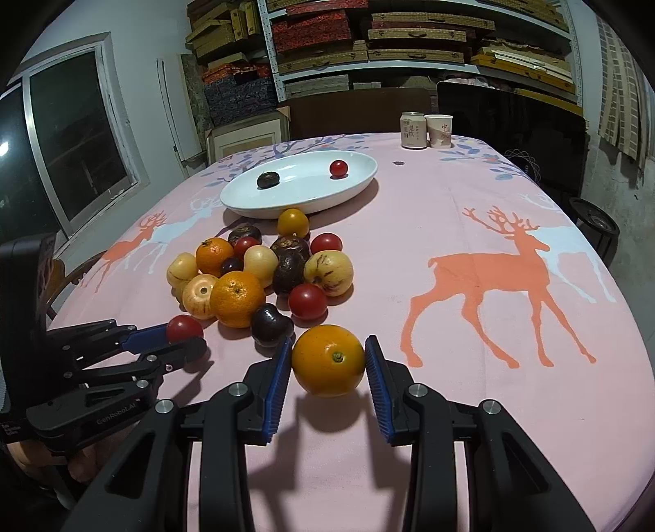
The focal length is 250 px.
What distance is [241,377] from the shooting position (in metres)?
0.171

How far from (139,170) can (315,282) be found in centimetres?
160.4

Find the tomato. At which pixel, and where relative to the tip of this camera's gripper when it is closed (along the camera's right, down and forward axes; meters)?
(183, 327), offset (-0.112, 0.001, 0.038)

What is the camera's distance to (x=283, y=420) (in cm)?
14.3

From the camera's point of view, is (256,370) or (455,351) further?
(455,351)

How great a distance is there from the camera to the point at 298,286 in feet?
0.658

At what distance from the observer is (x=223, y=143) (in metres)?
1.425

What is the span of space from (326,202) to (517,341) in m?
0.251

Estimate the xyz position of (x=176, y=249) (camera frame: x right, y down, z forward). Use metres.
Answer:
(-0.231, -0.044, 0.330)

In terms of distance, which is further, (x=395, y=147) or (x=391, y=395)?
(x=395, y=147)

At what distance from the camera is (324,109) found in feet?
4.022

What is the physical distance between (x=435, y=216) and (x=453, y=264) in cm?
9.3

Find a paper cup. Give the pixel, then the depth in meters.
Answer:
[439, 130], 0.483 meters

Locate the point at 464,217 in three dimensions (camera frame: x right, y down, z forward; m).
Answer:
(0.171, -0.078, 0.279)

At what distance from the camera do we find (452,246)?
0.799 feet

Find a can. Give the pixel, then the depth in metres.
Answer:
[412,130], 0.496 metres

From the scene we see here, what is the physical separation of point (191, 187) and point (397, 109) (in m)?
1.165

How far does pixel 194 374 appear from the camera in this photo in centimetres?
17.4

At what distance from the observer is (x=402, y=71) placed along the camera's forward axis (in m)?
1.019

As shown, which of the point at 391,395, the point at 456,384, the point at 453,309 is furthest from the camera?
the point at 453,309
